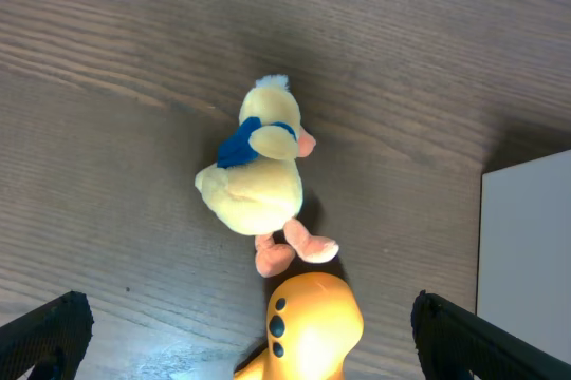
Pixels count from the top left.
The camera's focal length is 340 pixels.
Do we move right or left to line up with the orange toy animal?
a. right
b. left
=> a
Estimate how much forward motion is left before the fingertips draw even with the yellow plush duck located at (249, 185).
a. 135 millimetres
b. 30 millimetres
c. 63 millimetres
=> a
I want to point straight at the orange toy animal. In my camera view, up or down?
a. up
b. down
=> b
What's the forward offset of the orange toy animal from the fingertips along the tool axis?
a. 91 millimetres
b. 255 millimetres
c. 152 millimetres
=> a
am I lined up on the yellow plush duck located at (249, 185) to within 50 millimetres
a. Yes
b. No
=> a
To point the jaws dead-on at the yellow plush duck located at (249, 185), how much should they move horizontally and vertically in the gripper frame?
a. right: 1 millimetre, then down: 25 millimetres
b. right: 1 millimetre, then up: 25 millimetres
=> a
